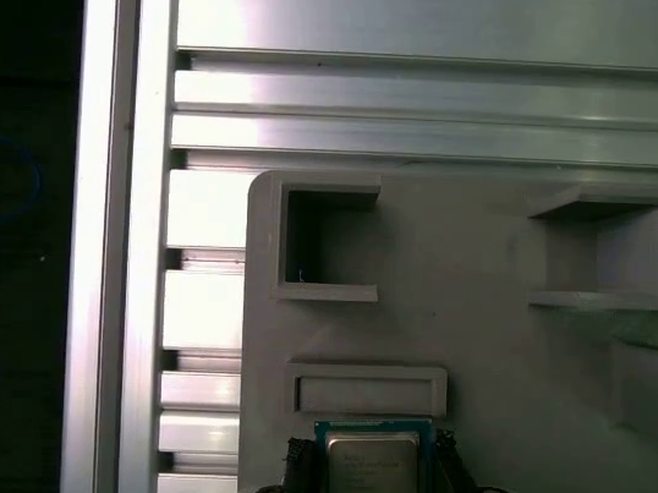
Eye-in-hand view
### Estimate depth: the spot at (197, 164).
The range from the camera to the spot at (197, 164) is 7.8 in.

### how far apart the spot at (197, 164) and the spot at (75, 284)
Straight-line distance, the spot at (197, 164) to the spot at (75, 284): 2.7 in.

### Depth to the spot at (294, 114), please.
Seen from the camera, the spot at (294, 114) lies at a depth of 7.8 in.

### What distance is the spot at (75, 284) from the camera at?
The spot at (75, 284) appears at a camera distance of 7.6 in.

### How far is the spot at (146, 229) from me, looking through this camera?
The depth at the spot at (146, 229) is 7.6 in.

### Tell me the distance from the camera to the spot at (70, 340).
The z-distance from the camera to the spot at (70, 340) is 7.5 in.

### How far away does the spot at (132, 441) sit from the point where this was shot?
The estimated depth of the spot at (132, 441) from the camera is 7.4 in.

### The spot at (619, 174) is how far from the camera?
In camera coordinates, the spot at (619, 174) has a depth of 7.6 in.

